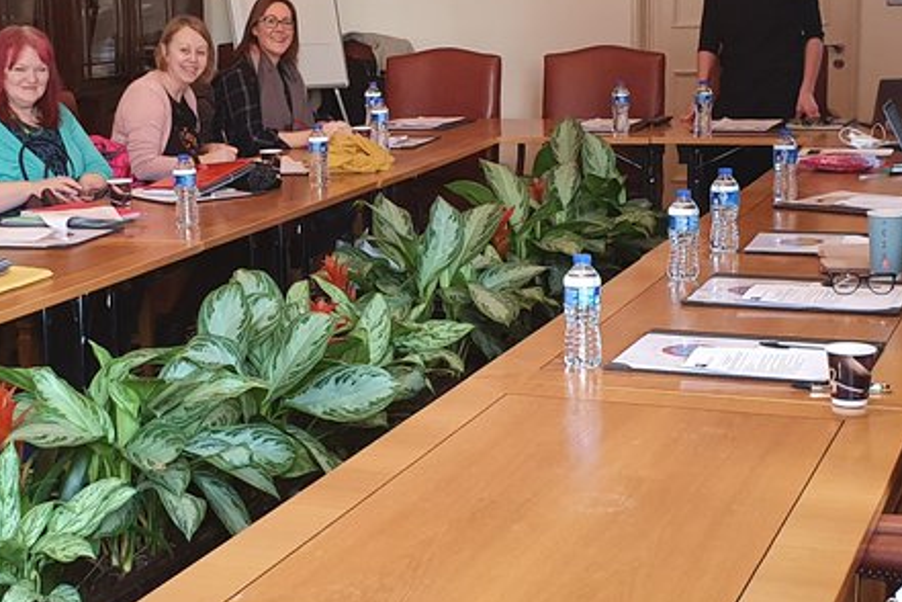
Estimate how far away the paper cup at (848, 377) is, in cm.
247.3
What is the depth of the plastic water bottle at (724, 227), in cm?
387.7
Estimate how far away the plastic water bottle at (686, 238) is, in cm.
363.1
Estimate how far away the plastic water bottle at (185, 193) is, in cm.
451.2
